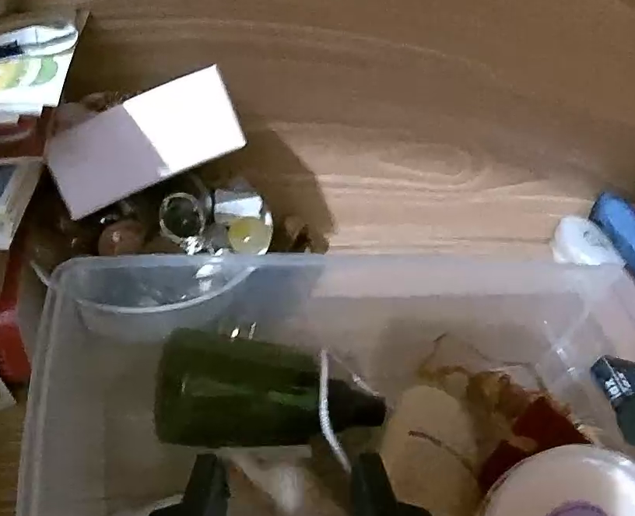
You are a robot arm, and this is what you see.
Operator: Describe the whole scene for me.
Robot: A clear plastic bin sits on a wood-grain surface, with a dark green bottle lying in it next to some brown and tan items. Behind it, a pale box rests on top of a clear container of assorted small objects. Two black gripper fingers show at the bottom edge, and more clutter sits at the left and right.
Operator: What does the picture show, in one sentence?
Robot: A gripper's view over a clear plastic bin holding a green bottle and other odds and ends, with more clutter around it on a wooden surface.
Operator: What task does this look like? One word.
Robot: Sorting
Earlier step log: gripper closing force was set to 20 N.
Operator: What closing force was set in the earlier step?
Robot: 20 N
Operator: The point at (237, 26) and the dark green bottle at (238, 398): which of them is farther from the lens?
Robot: The point at (237, 26) is the farther one.
